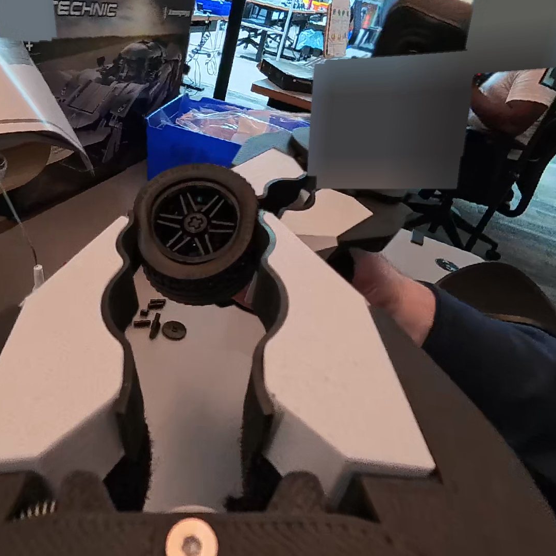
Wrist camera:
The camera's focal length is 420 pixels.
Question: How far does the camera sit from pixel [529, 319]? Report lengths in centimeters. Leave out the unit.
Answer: 40.8

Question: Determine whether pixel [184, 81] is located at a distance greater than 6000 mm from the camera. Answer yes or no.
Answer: No.

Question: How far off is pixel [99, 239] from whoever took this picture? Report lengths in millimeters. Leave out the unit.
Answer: 107

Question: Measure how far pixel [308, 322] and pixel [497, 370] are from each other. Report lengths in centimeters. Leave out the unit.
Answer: 25.7

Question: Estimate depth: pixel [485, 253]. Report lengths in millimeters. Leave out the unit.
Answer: 2570

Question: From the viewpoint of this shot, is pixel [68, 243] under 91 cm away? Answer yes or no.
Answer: Yes.

